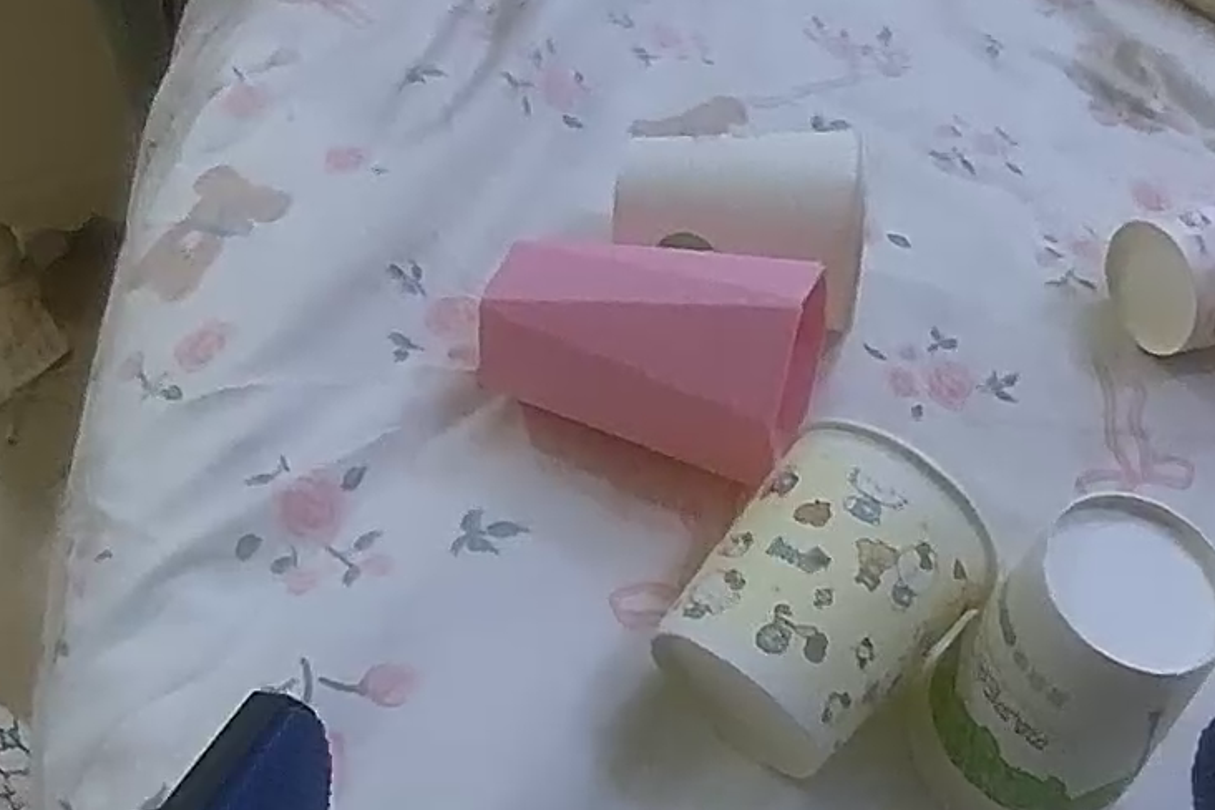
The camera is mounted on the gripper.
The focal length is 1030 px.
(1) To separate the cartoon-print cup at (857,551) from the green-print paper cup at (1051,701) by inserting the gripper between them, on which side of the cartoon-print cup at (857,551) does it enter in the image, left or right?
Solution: right
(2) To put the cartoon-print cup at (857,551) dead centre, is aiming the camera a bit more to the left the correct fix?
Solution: no
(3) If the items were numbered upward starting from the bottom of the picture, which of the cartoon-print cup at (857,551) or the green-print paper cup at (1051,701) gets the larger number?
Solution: the cartoon-print cup
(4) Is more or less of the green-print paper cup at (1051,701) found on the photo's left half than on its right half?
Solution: less
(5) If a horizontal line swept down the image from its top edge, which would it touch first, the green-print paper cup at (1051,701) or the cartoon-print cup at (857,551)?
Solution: the cartoon-print cup
